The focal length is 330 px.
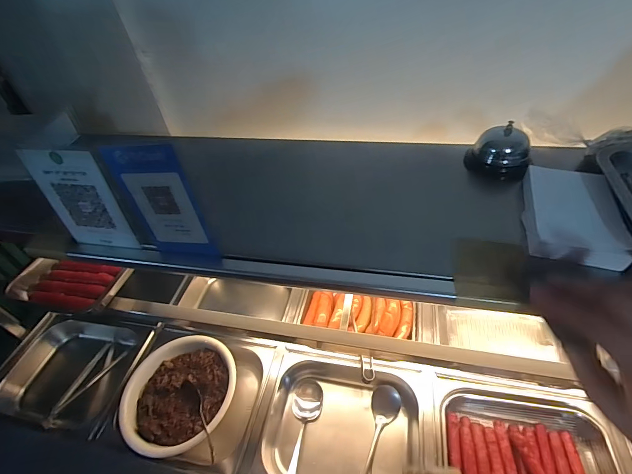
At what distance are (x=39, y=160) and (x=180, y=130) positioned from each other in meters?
0.51

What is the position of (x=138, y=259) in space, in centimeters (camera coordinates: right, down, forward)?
(-21.7, 2.7, 40.4)

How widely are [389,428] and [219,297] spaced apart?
62.0cm

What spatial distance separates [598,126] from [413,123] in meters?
0.33

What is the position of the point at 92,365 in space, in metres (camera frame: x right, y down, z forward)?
(-0.637, 0.367, 0.942)

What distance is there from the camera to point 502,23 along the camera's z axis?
606mm

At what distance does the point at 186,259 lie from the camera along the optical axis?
38.9cm

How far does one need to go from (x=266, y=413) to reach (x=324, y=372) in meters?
0.17

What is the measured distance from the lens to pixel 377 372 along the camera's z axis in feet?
2.48

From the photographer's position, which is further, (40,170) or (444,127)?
(444,127)

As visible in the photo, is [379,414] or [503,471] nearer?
[503,471]

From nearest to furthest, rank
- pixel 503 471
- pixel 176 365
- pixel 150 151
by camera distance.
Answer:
pixel 150 151 < pixel 503 471 < pixel 176 365

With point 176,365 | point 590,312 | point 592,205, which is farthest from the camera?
point 176,365

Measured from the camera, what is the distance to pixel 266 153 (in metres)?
0.51

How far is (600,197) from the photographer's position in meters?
0.36

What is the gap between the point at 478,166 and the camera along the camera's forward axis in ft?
1.46

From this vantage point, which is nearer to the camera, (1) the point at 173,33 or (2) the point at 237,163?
(2) the point at 237,163

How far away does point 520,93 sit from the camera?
64.2cm

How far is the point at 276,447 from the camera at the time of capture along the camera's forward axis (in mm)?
719

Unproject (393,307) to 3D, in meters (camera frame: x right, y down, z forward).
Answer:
(0.191, 0.172, 0.811)

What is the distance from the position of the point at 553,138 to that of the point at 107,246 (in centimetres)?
61.0

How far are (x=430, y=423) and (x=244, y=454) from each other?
38.4 cm

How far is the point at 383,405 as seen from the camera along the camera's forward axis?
0.73 m
